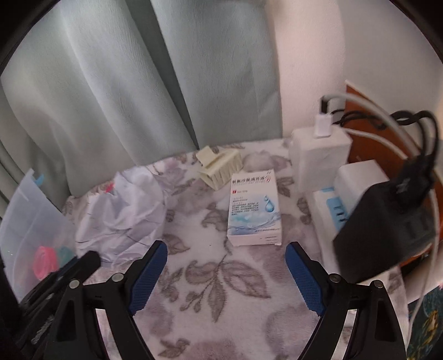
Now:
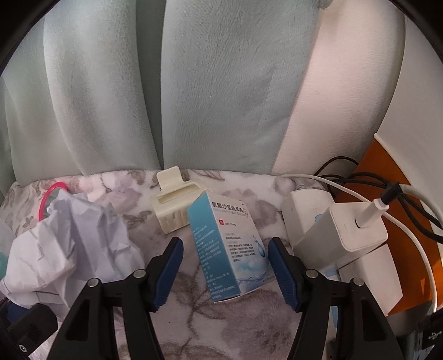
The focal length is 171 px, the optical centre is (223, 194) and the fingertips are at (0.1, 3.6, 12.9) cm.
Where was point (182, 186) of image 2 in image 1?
[216, 157]
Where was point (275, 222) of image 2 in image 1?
[286, 167]
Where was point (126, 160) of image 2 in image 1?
[171, 149]
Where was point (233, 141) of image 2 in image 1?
[242, 118]
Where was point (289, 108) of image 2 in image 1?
[274, 84]
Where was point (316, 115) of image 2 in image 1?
[298, 82]
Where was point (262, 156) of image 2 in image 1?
[268, 125]
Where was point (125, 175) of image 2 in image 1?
[171, 160]
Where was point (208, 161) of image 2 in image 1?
[229, 137]
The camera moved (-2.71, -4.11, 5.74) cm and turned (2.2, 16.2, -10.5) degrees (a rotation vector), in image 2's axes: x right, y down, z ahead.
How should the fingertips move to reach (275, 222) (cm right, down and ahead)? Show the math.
Match in image 1: (286, 167)
Lens distortion: small
Without the rotation = (286, 167) rotated by (-2.2, -16.2, 10.5) degrees = (238, 182)
Shift in y = 182 - 222 = -40 px
Pixels from centre = 182 - 194 = -12 px
Depth = (focal length * move down - pixels from centre * move ahead) / shift = (171 * (-4.11) - (-12) * 5.74) / (-40) = (-702.81 - (-68.88)) / (-40) = -633.93 / (-40) = 15.8 cm
Right of the camera ~ 5.1 cm
Down from the camera ~ 2.8 cm
From the fingertips = (right, down, depth) - fingertips = (5.1, 2.8, 15.8) - (0.1, 3.6, 12.9) = (5.0, -0.8, 2.9) cm
Between the fingers? no
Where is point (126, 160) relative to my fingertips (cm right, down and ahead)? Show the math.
Match in image 1: (171, 149)
Lens distortion: significant, but it mostly cancels in the depth
Without the rotation = (171, 149) rotated by (-2.2, -16.2, 10.5) degrees = (123, 136)
Shift in y = 136 - 160 = -24 px
Pixels from centre = 136 - 194 = -58 px
Depth = (focal length * move down - pixels from centre * move ahead) / shift = (171 * (-4.11) - (-58) * 5.74) / (-24) = (-702.81 - (-332.92)) / (-24) = -369.89 / (-24) = 15.4 cm
Right of the camera ~ -10.0 cm
Down from the camera ~ -3.5 cm
From the fingertips = (right, down, depth) - fingertips = (-10.0, -3.5, 15.4) - (0.1, 3.6, 12.9) = (-10.1, -7.1, 2.5) cm
Between the fingers? no
